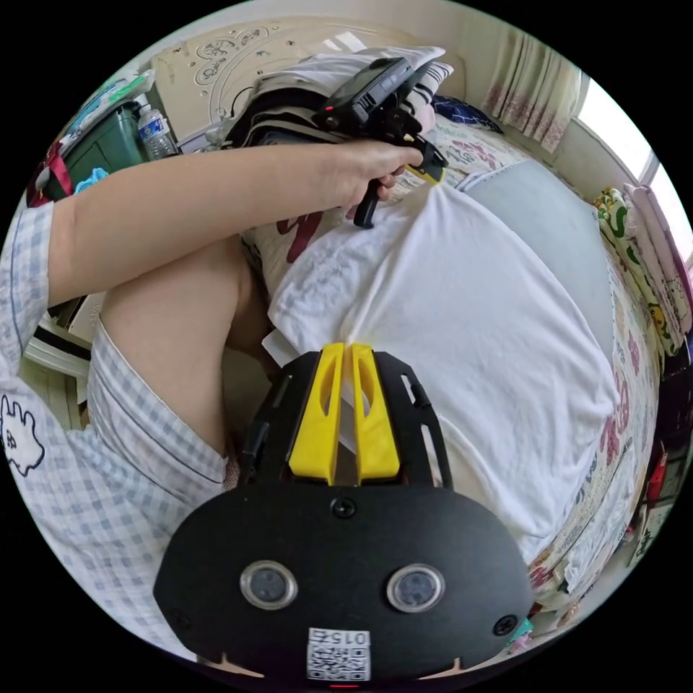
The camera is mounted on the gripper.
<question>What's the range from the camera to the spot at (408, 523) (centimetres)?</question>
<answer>4.0</answer>
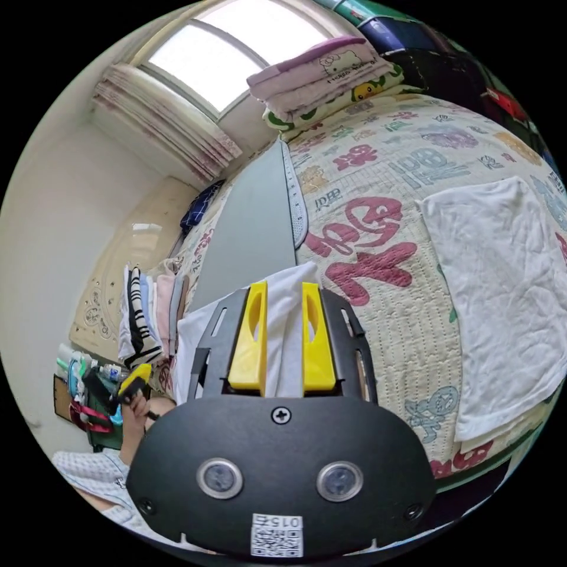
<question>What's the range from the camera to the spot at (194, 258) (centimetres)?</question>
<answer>106.7</answer>
